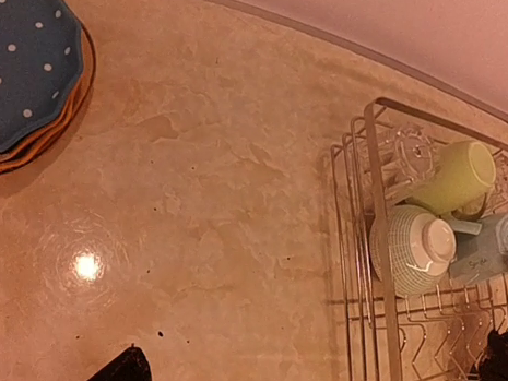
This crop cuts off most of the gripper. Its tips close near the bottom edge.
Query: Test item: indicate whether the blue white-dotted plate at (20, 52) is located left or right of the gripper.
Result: left
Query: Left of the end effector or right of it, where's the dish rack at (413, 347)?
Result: right
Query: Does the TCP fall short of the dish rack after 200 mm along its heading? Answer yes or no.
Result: yes
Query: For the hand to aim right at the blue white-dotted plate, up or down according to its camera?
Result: up
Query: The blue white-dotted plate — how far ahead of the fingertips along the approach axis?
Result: about 202 mm
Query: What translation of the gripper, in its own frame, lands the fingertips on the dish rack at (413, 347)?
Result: right 129 mm, down 294 mm and forward 237 mm
